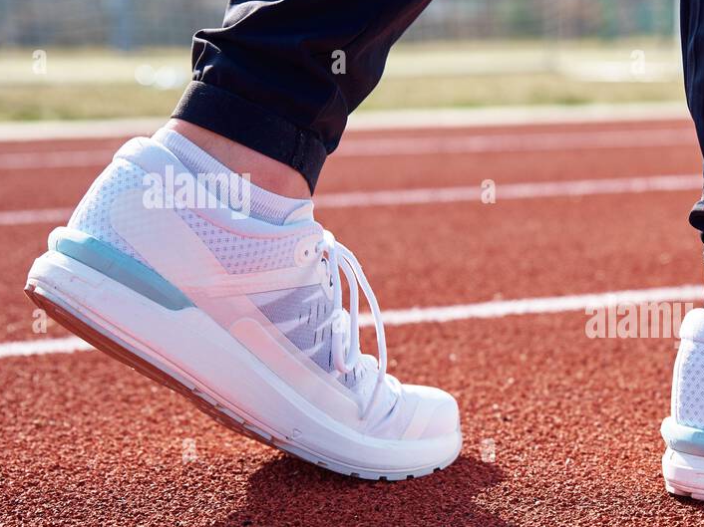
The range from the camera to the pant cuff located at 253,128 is 1.180 m.
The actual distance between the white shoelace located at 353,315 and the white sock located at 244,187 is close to 0.131 m.
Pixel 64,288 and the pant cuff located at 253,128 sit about 0.150 m from each other.
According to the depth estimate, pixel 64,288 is 1.168 m from the camera.
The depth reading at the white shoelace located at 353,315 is 1.285 m.
